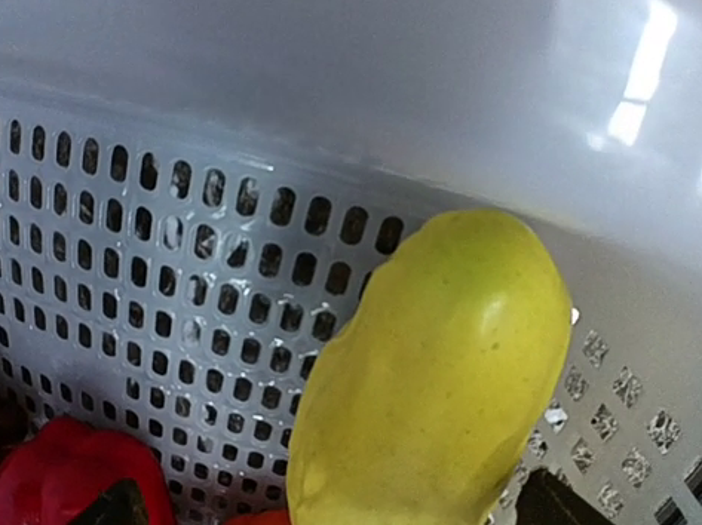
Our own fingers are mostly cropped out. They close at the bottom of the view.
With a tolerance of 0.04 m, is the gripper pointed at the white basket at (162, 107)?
Nope
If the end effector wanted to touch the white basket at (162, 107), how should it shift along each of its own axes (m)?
Go 0.046 m left, 0.066 m up and 0.070 m forward.
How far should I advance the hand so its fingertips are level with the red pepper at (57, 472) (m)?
The red pepper at (57, 472): 0.033 m.
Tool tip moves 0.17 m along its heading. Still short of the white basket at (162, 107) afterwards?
Nope
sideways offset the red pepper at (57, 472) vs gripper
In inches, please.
Looks like 3.5 in left.
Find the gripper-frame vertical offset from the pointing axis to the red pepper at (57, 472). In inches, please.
In the gripper's own frame, the vertical correction needed to align with the red pepper at (57, 472) is 1.6 in down.
